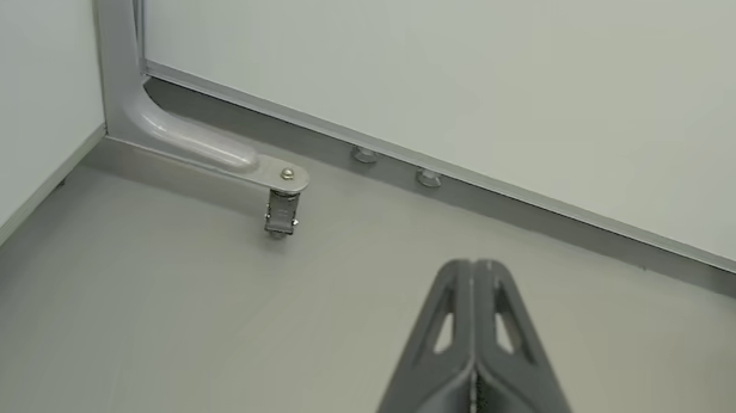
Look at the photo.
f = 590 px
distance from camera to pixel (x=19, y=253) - 0.607 m
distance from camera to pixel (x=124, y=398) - 0.522 m
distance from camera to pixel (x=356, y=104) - 0.715 m
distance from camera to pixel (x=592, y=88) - 0.639 m
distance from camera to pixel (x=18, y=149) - 0.508 m
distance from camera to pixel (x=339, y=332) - 0.619 m
